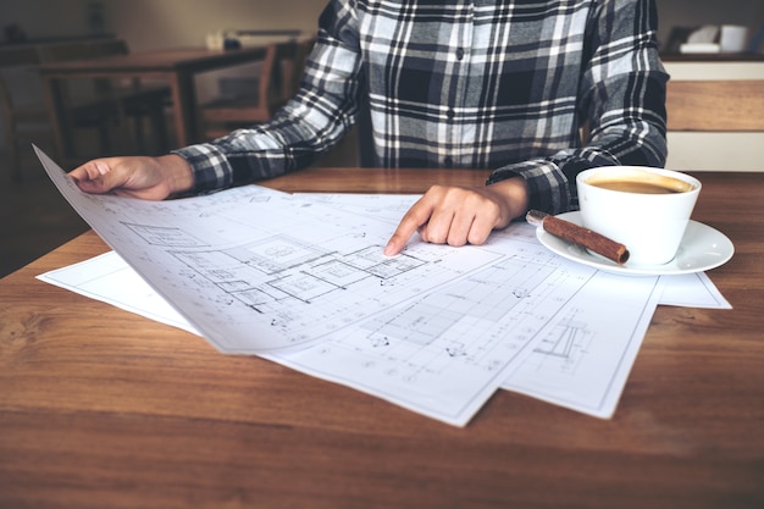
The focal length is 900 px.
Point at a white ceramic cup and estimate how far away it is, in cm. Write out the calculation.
Pixel: (638, 210)
Opposite edges: (579, 191), (686, 225)
Size in the image = √((686 − 579)² + (225 − 191)²) = 112 px
Physical size ≈ 8.4 cm
Depth = focal length × physical size ÷ size in the image = 900 × 8.4 ÷ 112 = 67.5 cm
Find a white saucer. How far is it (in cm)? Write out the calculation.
Pixel: (685, 261)
Opposite edges: (538, 239), (734, 252)
Size in the image = √((734 − 538)² + (252 − 239)²) = 196 px
Physical size ≈ 15.1 cm
Depth = focal length × physical size ÷ size in the image = 900 × 15.1 ÷ 196 = 69.3 cm
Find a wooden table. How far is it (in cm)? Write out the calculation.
Pixel: (144, 68)
Opposite edges: (49, 95), (261, 59)
Size in the image = √((261 − 49)² + (95 − 59)²) = 215 px
Physical size ≈ 77.3 cm
Depth = focal length × physical size ÷ size in the image = 900 × 77.3 ÷ 215 = 323.6 cm
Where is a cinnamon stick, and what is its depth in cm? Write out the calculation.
Pixel: (580, 236)
Opposite edges: (527, 214), (627, 256)
Size in the image = √((627 − 527)² + (256 − 214)²) = 108 px
Physical size ≈ 8.3 cm
Depth = focal length × physical size ÷ size in the image = 900 × 8.3 ÷ 108 = 69.2 cm
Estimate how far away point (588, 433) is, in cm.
50.3
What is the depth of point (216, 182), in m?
0.934
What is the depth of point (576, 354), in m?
0.564
